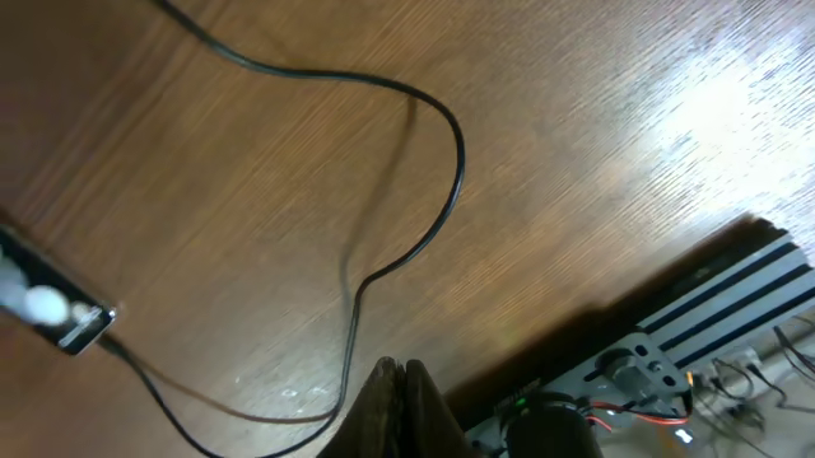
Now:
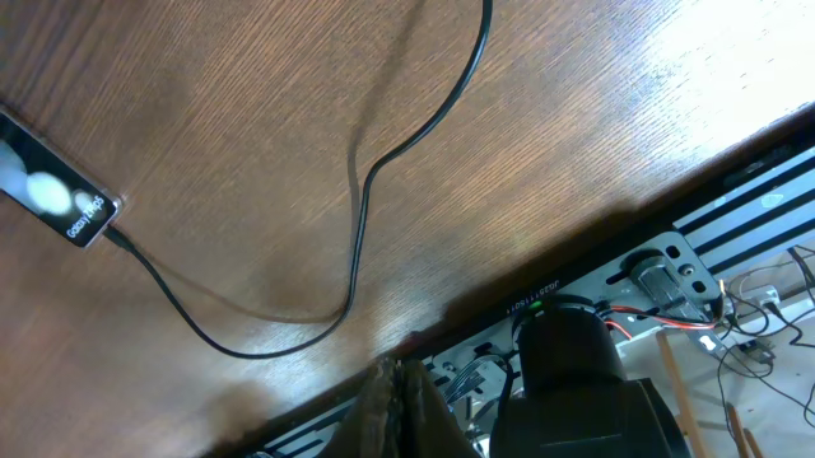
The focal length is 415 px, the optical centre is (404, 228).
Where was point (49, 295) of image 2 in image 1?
[30, 405]
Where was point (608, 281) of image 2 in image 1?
[585, 379]
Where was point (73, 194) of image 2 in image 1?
[71, 305]
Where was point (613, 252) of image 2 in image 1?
[587, 351]
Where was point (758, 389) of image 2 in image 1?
[750, 455]
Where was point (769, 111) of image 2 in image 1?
[706, 225]
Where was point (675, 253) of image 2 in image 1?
[643, 352]
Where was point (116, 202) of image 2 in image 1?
[113, 312]
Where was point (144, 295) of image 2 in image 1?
[132, 401]
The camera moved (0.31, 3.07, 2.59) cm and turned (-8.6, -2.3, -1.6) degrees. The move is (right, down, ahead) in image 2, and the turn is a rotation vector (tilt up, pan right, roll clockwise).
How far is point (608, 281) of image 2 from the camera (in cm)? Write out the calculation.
Match in image 1: (585, 379)
Lens distortion: small
Without the rotation = (585, 379) rotated by (8.6, 2.3, 1.6) degrees = (594, 319)
Disparity in y = 319 - 281 = 38 px
Pixels from centre = 319 - 228 = 91 px
Depth = (focal length · move down - pixels from centre · move ahead) / disparity = (415 · 3.07 - 91 · 2.59) / 38 = (1274.05 - 235.69) / 38 = 1038.36 / 38 = 27.3 cm
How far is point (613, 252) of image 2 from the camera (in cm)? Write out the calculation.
Match in image 1: (587, 351)
Lens distortion: small
Without the rotation = (587, 351) rotated by (8.6, 2.3, 1.6) degrees = (598, 292)
Disparity in y = 292 - 252 = 40 px
Pixels from centre = 292 - 228 = 64 px
Depth = (focal length · move down - pixels from centre · move ahead) / disparity = (415 · 3.07 - 64 · 2.59) / 40 = (1274.05 - 165.76) / 40 = 1108.29 / 40 = 27.7 cm
